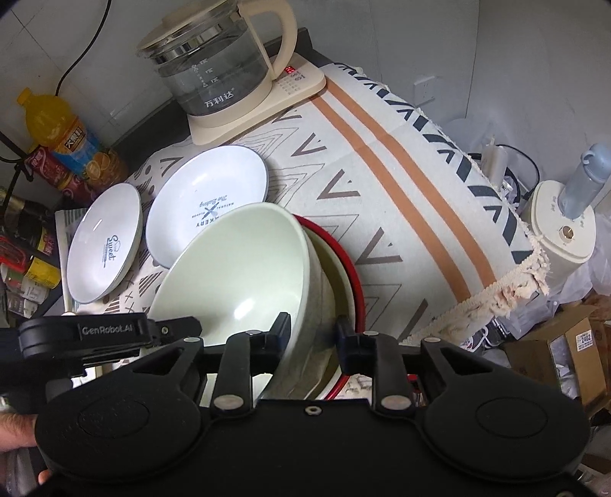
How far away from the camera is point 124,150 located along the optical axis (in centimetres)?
44.0

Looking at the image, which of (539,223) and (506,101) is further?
(506,101)

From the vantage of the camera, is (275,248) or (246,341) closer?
(246,341)

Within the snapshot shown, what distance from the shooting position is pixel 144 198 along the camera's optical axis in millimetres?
400

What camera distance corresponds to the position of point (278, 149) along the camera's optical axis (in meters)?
0.350

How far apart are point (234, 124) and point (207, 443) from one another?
0.402m

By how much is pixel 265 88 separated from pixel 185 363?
39.9 cm

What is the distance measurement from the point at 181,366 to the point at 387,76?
0.769m

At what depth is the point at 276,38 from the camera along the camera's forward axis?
431 mm

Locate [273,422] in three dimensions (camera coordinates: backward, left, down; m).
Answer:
(-0.051, 0.008, 0.035)

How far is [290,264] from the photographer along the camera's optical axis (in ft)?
0.584

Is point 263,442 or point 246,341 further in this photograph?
point 246,341

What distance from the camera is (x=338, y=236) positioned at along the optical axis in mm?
283

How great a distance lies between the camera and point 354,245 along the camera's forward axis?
0.904ft

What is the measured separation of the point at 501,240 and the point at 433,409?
0.254 m

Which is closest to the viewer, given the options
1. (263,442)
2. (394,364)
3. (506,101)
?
(263,442)

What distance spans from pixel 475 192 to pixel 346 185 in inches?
5.60

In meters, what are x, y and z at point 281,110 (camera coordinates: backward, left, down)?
(-0.389, 0.047, -0.212)

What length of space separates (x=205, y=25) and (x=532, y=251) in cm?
44.5

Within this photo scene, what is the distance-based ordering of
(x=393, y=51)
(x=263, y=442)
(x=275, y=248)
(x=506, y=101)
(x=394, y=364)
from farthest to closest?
(x=506, y=101)
(x=393, y=51)
(x=275, y=248)
(x=394, y=364)
(x=263, y=442)

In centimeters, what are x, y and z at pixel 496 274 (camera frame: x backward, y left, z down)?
(-23.4, -17.9, 2.2)

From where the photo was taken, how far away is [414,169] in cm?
28.9

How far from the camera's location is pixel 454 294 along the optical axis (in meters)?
0.237
